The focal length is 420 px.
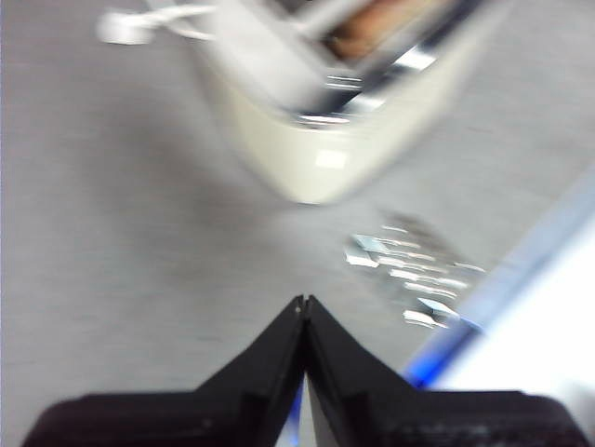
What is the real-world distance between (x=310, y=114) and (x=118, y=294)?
27.7cm

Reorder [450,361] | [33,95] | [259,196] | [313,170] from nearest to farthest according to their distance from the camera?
[313,170] → [450,361] → [259,196] → [33,95]

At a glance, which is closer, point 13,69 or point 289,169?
point 289,169

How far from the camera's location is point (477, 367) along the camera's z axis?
41.9 cm

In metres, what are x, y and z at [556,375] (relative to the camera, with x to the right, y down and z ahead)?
(0.247, 0.149, 0.416)

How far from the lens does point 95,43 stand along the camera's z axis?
526 mm

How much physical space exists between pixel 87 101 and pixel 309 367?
0.50m

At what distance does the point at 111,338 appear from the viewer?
0.42 m

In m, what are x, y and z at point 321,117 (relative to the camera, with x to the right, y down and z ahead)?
(0.012, -0.074, 0.295)

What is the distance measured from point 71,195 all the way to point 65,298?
0.370 ft

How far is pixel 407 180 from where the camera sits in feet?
1.57

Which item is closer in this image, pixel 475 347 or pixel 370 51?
pixel 370 51

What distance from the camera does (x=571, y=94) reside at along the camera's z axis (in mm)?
522

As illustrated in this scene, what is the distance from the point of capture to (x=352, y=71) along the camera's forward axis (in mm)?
303

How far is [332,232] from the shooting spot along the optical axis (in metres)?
0.46

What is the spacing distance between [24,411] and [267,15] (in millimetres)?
411

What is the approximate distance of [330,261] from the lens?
1.467 ft
